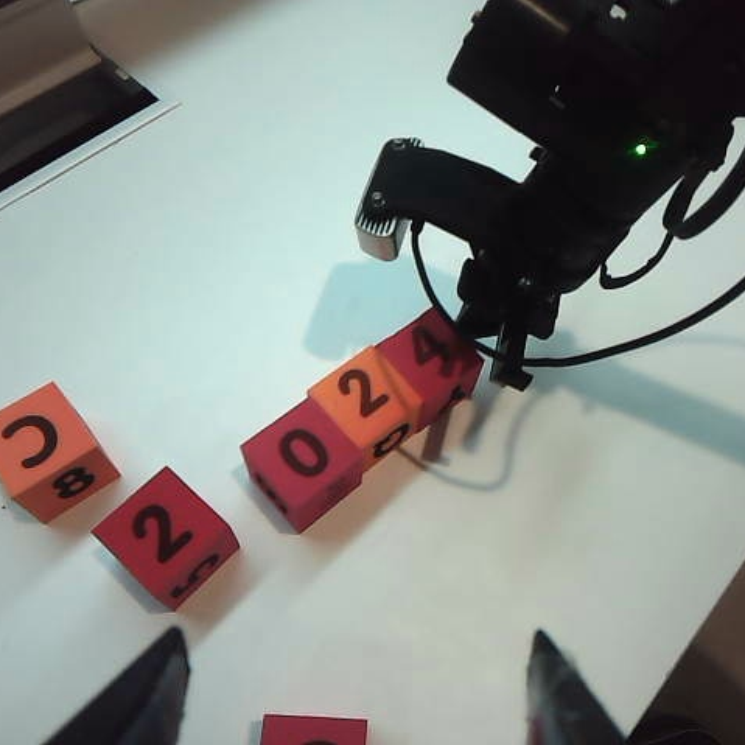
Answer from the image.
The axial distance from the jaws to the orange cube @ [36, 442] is 10.1 inches.
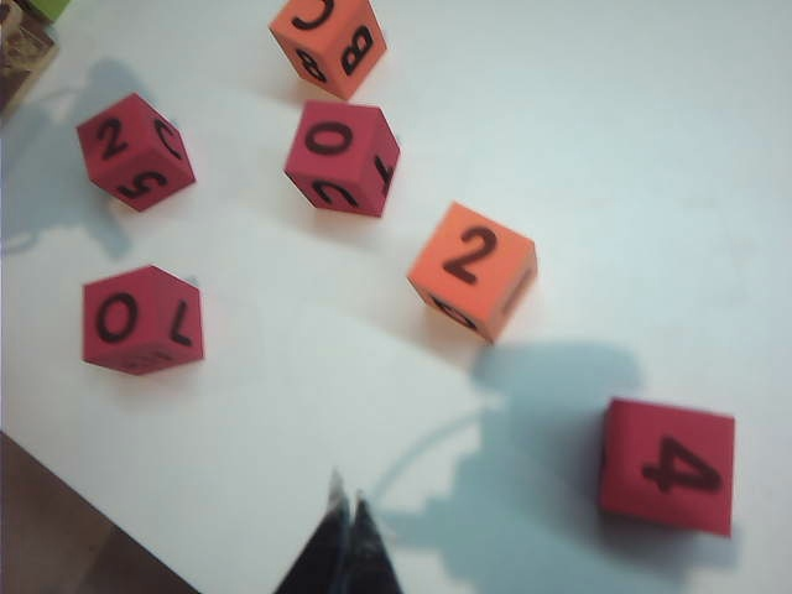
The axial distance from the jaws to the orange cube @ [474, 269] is 7.8 inches.
